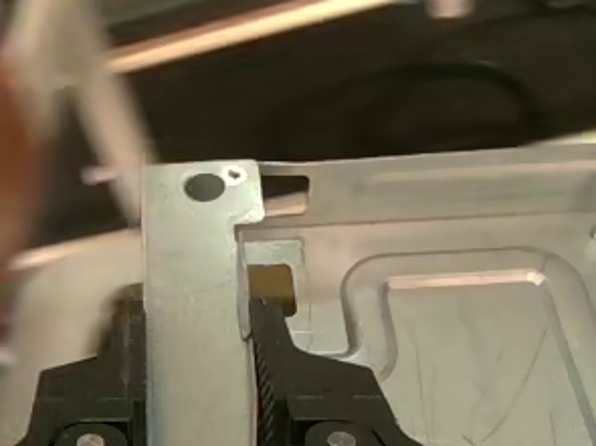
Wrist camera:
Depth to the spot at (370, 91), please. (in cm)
179.8
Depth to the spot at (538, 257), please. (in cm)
21.9
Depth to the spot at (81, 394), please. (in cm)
12.9
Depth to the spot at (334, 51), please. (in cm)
194.2
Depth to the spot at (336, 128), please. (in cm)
173.9
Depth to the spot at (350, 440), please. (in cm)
11.9
